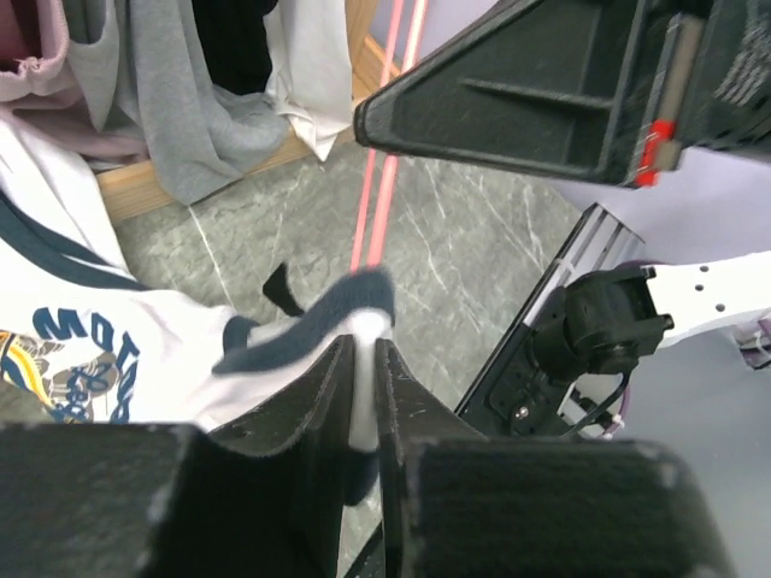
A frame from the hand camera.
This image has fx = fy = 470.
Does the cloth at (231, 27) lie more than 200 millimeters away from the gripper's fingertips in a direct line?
Yes
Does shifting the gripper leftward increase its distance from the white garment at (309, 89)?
No
